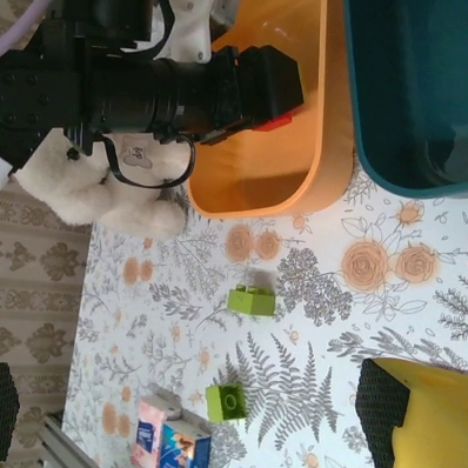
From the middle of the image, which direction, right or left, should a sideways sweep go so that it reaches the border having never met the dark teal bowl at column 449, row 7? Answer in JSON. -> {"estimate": "left"}
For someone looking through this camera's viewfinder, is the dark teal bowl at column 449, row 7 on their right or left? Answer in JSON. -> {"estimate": "right"}
